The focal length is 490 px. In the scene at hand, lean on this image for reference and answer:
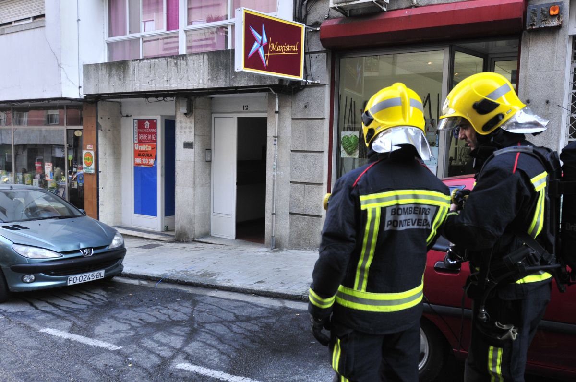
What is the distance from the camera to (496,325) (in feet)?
8.43

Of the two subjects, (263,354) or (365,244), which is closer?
(365,244)

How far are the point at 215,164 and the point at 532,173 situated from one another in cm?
853

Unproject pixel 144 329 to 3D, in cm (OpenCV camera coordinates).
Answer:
(-152, 146, 516)

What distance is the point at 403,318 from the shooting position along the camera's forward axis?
2508 mm

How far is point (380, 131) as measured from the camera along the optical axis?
2.52 metres

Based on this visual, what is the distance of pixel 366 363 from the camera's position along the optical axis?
2445 mm

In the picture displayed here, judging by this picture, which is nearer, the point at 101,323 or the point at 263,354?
the point at 263,354

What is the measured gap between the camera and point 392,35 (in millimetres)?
7727

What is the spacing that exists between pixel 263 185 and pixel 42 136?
624cm

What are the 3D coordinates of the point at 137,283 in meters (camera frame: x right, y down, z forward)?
(-2.25, 1.38, 7.30)

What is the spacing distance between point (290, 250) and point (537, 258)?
665 cm

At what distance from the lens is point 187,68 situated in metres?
9.79

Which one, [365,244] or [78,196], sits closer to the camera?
[365,244]

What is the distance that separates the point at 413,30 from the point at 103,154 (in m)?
7.77

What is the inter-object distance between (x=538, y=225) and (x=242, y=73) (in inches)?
290

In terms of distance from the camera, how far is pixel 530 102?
22.5ft

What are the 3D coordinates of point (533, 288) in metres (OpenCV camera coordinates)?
(1.29, 0.51, 2.56)

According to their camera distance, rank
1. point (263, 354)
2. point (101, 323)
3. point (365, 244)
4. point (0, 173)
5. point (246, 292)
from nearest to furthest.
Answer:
1. point (365, 244)
2. point (263, 354)
3. point (101, 323)
4. point (246, 292)
5. point (0, 173)

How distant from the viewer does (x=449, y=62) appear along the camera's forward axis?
7715mm

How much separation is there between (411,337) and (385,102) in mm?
1242

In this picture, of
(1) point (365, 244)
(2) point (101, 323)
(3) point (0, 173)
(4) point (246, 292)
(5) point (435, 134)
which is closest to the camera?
(1) point (365, 244)

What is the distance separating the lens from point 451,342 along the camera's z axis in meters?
3.69
